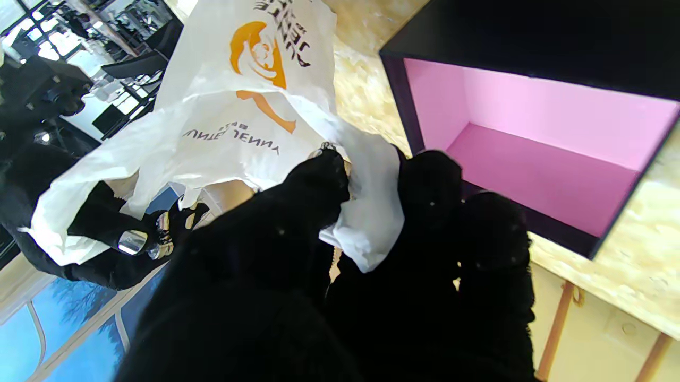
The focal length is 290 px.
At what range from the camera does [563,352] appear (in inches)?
14.34

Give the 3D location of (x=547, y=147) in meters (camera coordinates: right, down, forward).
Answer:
(0.165, -0.038, 0.225)

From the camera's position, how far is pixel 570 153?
215mm

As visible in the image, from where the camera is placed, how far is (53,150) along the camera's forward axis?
210 millimetres

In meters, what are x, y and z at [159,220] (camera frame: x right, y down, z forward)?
(-0.126, 0.018, 0.205)

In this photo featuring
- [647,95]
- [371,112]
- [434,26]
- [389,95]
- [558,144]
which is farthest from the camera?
[371,112]

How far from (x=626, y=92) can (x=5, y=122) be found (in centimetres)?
33.2

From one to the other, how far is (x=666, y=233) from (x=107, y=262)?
0.405 metres

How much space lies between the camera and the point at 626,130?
0.177m

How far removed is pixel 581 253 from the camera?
175 millimetres

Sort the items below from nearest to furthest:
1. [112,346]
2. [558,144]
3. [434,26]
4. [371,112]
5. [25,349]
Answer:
[434,26], [558,144], [371,112], [112,346], [25,349]

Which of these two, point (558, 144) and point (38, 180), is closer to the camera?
point (38, 180)

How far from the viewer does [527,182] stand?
8.46 inches

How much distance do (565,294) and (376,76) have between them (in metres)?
0.387

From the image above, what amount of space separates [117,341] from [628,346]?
2.641 ft

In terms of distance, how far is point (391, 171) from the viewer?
11.4 centimetres

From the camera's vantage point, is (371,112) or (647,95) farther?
(371,112)

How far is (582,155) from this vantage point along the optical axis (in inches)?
8.29

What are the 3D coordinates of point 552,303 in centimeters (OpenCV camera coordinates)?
(29.6, 14.8, 39.5)

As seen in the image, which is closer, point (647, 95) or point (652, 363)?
point (647, 95)

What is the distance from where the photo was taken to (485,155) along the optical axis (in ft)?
0.794

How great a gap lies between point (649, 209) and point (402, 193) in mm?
227

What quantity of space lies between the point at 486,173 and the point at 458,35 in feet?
0.412
